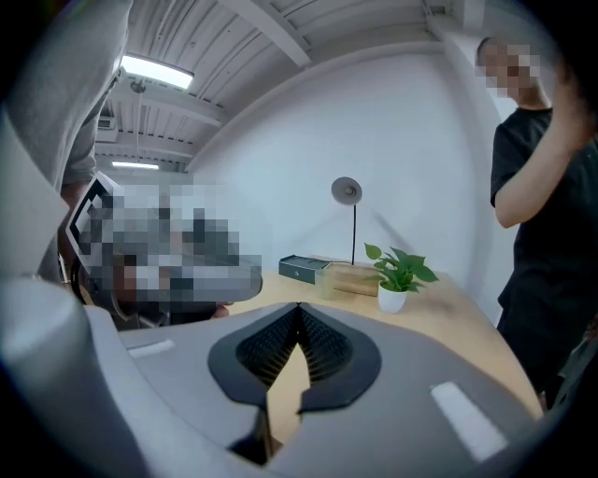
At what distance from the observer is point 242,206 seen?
1558 millimetres

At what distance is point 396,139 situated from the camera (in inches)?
27.17

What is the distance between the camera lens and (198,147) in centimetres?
227.9

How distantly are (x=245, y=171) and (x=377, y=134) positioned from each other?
4.513 ft

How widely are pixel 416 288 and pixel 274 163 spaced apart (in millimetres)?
1377

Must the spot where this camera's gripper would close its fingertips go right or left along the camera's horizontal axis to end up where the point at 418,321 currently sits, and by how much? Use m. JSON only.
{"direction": "right", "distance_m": 0.339}

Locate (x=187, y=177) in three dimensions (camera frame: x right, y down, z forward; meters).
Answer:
(-2.900, -1.523, 2.920)

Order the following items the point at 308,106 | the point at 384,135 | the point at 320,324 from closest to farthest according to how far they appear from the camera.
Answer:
1. the point at 320,324
2. the point at 384,135
3. the point at 308,106

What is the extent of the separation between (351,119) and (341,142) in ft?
0.68

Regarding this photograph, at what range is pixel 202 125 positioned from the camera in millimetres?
1883

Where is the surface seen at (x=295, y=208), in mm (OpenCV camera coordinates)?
(-35, -233, 1152)

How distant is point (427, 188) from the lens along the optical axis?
63.2 centimetres

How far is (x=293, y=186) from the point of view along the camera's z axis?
45.06 inches

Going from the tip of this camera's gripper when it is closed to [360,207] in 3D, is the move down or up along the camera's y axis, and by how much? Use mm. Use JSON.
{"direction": "up", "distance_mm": 244}

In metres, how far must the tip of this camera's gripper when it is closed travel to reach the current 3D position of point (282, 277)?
0.56

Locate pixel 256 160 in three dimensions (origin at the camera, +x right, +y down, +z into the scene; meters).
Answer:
(-0.468, -0.827, 1.378)

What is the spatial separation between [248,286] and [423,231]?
3.105 ft

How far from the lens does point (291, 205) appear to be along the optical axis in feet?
3.84

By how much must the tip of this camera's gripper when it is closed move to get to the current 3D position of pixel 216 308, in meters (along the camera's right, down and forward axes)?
(-0.085, 0.026, 0.026)

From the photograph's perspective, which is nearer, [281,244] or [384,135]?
[384,135]

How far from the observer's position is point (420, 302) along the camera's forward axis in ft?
1.25

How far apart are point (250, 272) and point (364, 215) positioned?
0.89 metres

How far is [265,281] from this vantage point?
1.979 feet

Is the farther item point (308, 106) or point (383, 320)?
point (308, 106)

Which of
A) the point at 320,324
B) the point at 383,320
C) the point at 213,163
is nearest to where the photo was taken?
the point at 320,324

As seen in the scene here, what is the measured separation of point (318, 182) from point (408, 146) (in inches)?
26.27

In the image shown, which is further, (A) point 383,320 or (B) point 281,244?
(B) point 281,244
